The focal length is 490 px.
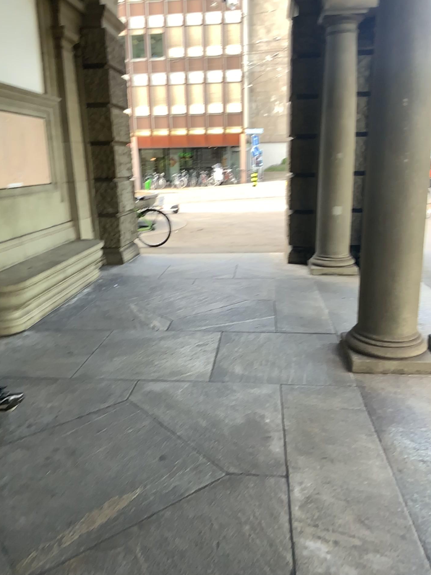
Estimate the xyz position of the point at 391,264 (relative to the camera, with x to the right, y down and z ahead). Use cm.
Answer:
(120, -16, 333)

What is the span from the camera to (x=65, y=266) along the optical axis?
4983 millimetres

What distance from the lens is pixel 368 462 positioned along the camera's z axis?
242 cm

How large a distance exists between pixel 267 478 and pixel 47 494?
102 cm

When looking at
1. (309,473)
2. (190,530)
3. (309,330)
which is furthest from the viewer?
(309,330)

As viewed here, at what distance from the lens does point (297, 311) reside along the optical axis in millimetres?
4704

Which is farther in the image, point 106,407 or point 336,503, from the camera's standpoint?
point 106,407

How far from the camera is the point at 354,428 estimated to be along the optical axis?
8.95 feet

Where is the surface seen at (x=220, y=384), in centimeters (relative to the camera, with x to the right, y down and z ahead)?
(3, 65, 327)

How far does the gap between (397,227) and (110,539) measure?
8.27 feet

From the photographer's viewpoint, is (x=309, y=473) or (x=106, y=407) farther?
(x=106, y=407)

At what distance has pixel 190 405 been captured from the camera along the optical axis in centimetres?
301

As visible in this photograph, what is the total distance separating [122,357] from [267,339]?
120 centimetres

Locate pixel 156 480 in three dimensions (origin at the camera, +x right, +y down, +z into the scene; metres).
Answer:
(-0.28, 0.91, 2.31)

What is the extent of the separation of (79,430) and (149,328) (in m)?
1.69

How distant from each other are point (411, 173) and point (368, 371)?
137cm

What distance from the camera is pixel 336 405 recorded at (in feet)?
9.79

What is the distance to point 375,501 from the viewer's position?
2.15 metres

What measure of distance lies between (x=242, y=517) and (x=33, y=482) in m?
1.00

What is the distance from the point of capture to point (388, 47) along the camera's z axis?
10.2 feet

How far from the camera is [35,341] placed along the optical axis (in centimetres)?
408

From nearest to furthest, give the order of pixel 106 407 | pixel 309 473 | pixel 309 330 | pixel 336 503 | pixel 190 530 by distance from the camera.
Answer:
pixel 190 530 < pixel 336 503 < pixel 309 473 < pixel 106 407 < pixel 309 330
